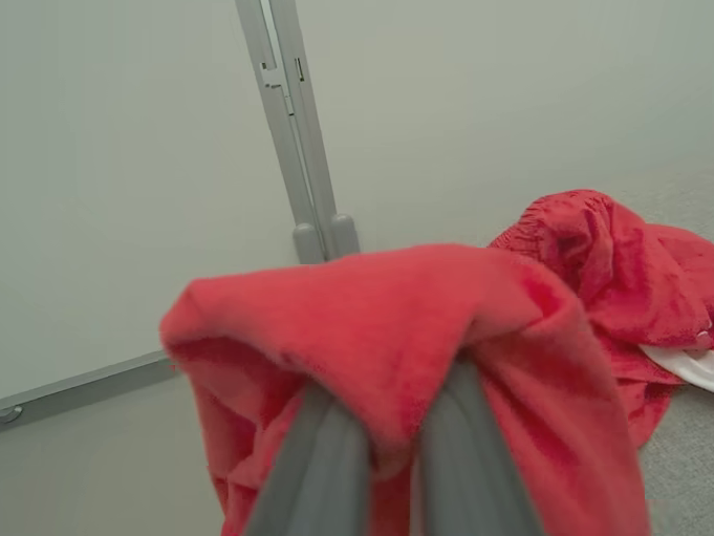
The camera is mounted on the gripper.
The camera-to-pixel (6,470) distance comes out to 84.2 cm.
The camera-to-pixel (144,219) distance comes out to 79.5 cm.
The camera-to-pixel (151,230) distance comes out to 80.6 cm.
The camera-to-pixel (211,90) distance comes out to 73.6 cm.
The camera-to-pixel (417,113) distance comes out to 82.3 cm.
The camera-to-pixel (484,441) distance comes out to 7.2 cm.
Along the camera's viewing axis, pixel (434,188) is 89.4 cm out.
